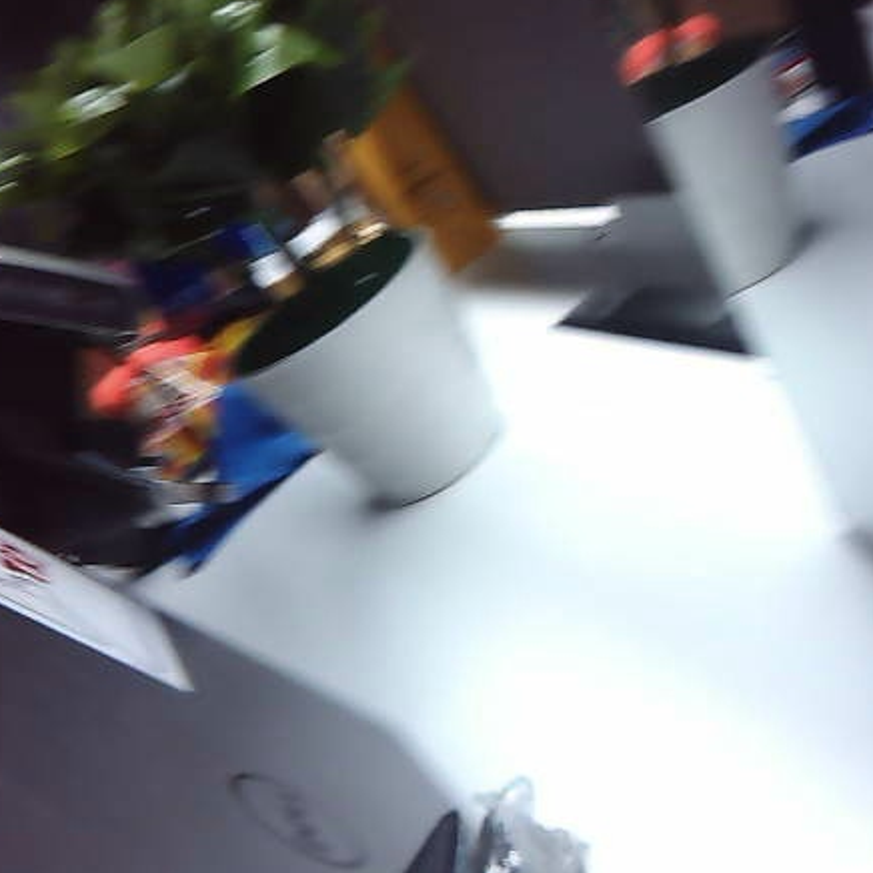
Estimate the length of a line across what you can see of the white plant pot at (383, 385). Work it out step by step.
Physical span ≈ 16.3 cm
Edge pixels: (311, 285), (460, 475)
Apparent span = sqrt((460 - 311)^2 + (475 - 285)^2) = 241 px
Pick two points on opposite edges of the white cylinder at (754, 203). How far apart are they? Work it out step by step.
Physical span ≈ 12.4 cm
Edge pixels: (706, 95), (782, 263)
Apparent span = sqrt((782 - 706)^2 + (263 - 95)^2) = 184 px
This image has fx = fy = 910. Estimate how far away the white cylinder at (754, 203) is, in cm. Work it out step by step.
Distance from the camera = focal length * physical span / apparent span = 910 * 12.4 / 184 = 61.3 cm
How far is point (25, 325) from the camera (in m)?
0.363
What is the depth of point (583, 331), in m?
0.700
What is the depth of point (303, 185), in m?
0.485
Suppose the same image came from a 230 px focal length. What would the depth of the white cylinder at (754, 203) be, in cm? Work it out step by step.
Distance from the camera = focal length * physical span / apparent span = 230 * 12.4 / 184 = 15.5 cm
